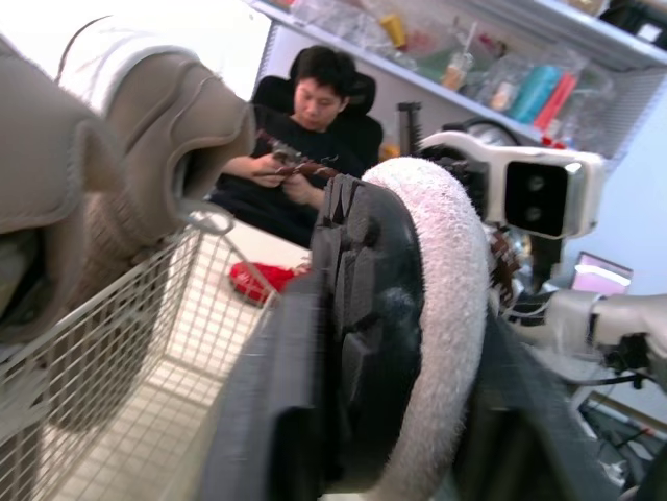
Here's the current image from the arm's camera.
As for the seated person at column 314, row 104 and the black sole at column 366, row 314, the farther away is the seated person.
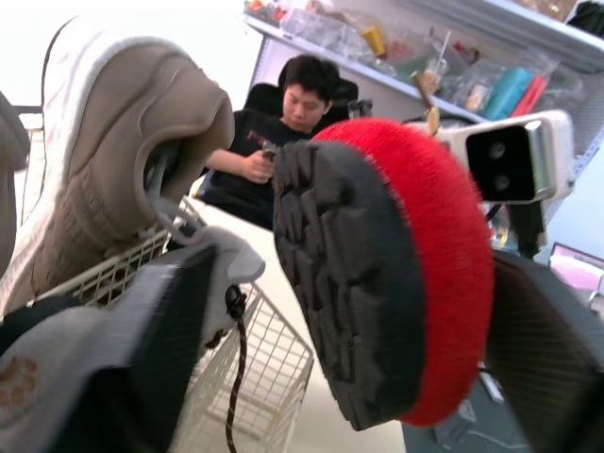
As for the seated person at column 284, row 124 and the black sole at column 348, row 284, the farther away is the seated person.
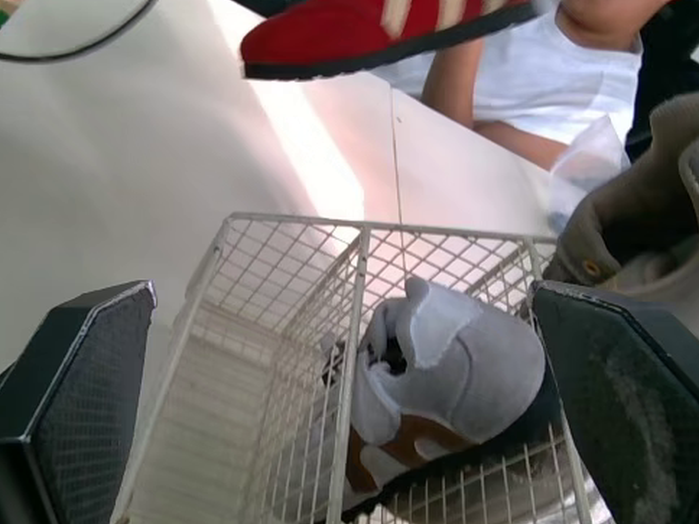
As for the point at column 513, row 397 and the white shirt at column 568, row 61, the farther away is the white shirt at column 568, row 61.
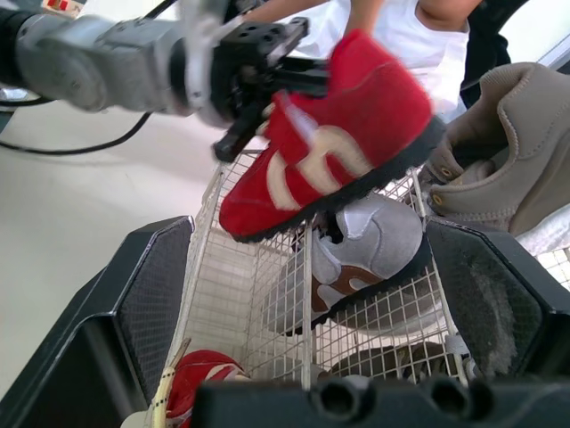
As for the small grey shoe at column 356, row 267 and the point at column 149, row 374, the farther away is the small grey shoe at column 356, row 267.
